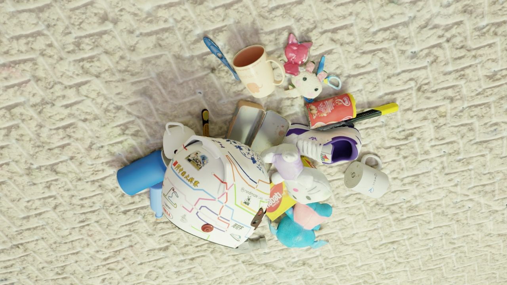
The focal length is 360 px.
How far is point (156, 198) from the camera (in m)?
1.025
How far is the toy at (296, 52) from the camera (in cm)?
86.6
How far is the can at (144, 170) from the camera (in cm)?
97.1
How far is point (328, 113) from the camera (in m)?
0.911
